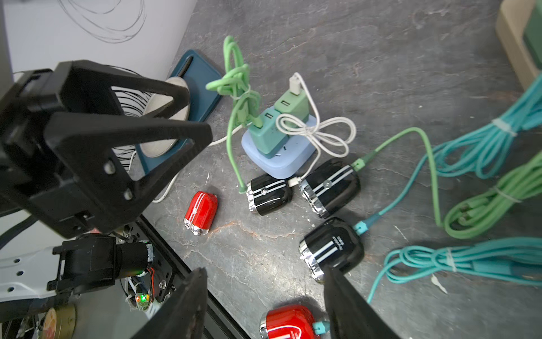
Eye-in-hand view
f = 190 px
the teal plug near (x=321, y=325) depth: 8.6 inches
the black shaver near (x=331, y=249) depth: 8.6 inches
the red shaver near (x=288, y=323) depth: 8.9 inches
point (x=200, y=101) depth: 17.9 inches
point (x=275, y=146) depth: 9.6 inches
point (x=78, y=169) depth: 3.6 inches
